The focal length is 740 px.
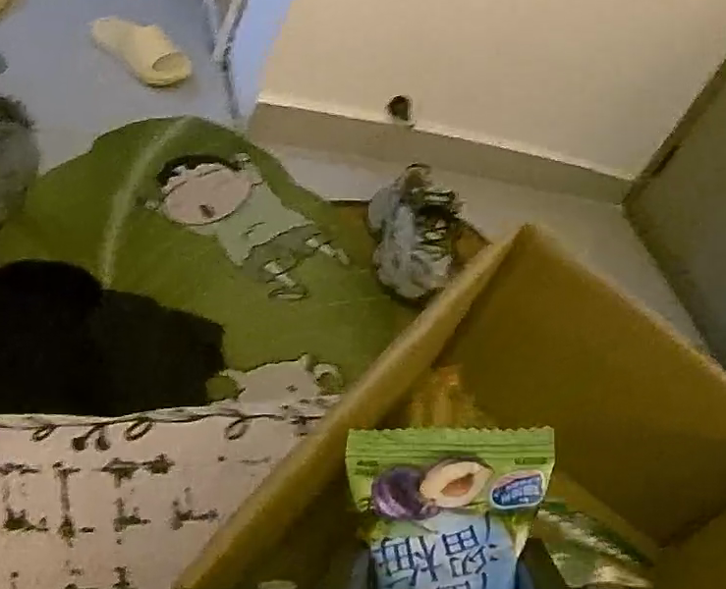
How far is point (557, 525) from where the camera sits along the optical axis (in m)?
0.25

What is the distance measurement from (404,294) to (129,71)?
0.65 metres

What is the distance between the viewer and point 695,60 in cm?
133.0

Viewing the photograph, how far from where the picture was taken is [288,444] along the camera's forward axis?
10.44 inches

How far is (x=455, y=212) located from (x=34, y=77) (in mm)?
744

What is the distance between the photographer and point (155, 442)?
245mm

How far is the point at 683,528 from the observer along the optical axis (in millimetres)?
280

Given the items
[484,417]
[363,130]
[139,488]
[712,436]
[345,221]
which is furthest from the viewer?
[363,130]

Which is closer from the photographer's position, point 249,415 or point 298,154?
point 249,415

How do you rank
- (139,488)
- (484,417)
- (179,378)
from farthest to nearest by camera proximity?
(179,378), (484,417), (139,488)

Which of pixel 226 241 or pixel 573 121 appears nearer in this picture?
pixel 226 241

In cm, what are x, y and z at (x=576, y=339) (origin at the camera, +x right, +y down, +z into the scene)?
(8.1, 1.6, 27.2)

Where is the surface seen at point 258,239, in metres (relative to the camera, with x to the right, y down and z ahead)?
(-0.149, -0.080, 1.036)

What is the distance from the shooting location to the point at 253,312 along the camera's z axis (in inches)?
36.73

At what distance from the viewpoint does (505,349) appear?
0.29 m

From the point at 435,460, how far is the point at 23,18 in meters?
1.42

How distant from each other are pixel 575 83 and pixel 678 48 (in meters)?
0.23

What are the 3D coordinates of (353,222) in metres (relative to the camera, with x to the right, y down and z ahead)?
(-0.016, -0.113, 1.142)

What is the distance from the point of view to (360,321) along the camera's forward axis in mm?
992

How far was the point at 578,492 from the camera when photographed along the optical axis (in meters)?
0.30

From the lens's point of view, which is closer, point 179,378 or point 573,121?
point 179,378

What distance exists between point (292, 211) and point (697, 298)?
0.84m

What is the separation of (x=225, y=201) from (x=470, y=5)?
51.4cm
